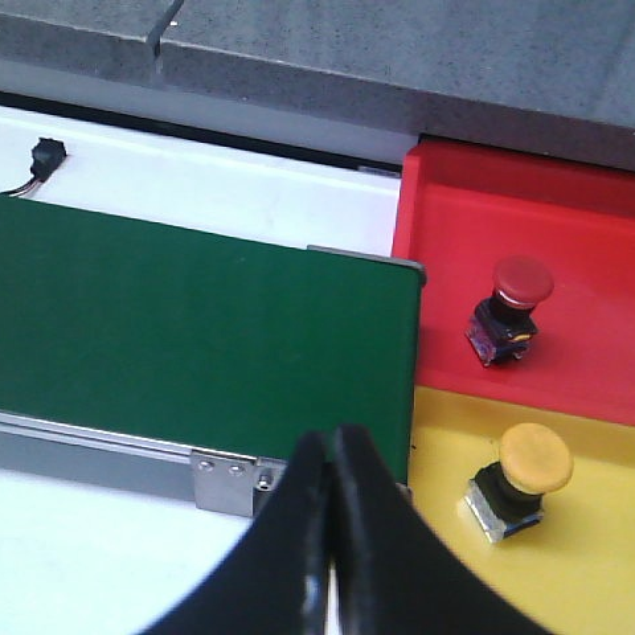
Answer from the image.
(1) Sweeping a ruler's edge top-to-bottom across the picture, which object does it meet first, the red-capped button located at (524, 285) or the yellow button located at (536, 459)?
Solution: the red-capped button
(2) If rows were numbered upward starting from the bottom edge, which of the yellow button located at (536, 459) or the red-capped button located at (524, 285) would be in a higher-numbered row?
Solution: the red-capped button
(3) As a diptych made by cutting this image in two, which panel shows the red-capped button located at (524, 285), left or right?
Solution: right
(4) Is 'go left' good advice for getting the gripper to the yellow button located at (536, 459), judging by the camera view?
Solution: no
